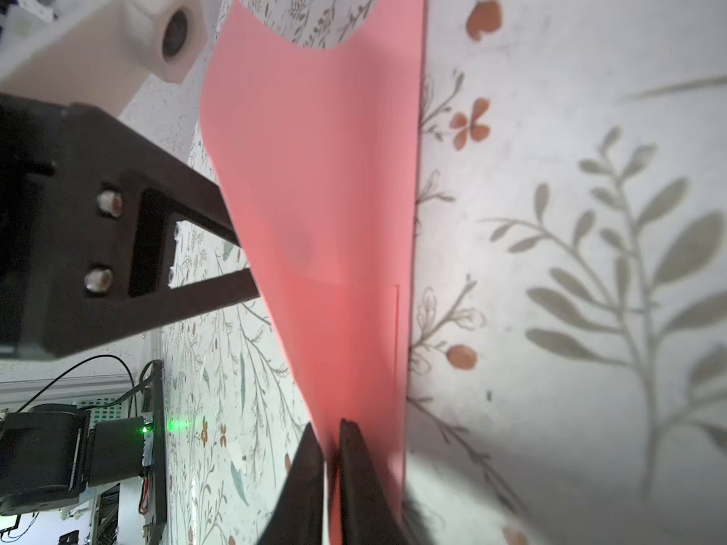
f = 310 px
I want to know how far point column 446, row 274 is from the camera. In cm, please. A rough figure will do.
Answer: That's 8 cm.
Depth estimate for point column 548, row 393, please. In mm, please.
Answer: Somewhere near 64 mm.
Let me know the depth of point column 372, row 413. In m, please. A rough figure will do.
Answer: Approximately 0.10 m.
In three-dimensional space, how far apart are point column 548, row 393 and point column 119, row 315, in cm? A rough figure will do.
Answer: Looks like 11 cm.
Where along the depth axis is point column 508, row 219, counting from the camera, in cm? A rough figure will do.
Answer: It's roughly 7 cm from the lens.
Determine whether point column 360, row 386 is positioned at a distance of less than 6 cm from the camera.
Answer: no
